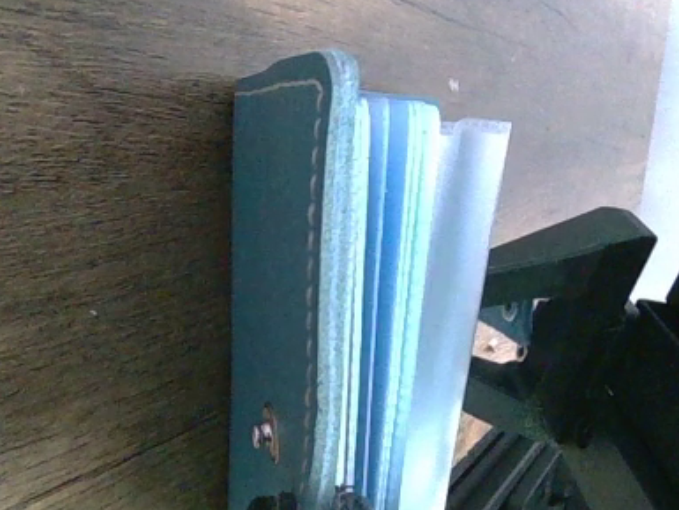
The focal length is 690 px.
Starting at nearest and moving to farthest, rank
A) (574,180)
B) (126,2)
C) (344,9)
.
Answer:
1. (126,2)
2. (344,9)
3. (574,180)

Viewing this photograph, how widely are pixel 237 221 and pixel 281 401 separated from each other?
1.58 inches

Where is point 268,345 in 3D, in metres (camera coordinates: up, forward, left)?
(-0.016, 0.120, 0.012)

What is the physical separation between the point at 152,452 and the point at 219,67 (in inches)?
3.00

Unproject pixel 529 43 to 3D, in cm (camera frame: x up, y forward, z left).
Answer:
(9.0, 30.0, -8.1)

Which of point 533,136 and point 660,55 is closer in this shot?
point 533,136

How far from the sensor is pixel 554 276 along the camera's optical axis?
0.552ft

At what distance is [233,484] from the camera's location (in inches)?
5.90

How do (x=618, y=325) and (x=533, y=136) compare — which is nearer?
(x=618, y=325)

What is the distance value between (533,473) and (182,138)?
0.334m

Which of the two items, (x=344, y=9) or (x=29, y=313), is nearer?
(x=29, y=313)

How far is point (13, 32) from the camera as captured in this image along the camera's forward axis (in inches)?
3.79

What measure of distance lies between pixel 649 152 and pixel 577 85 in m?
0.349

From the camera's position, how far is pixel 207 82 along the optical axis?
132 mm

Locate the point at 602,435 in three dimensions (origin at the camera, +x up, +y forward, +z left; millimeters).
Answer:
(-47, 181, -68)

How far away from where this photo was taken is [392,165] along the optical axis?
10.6cm

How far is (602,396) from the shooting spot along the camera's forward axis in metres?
0.187

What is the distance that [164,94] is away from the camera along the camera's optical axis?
0.123 metres

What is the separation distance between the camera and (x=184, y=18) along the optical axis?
0.125 meters

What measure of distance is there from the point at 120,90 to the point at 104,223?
0.87 inches

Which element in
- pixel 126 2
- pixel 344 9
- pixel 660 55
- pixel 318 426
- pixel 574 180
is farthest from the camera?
pixel 660 55

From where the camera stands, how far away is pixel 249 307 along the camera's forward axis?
0.131 metres

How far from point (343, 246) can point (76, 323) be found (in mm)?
50
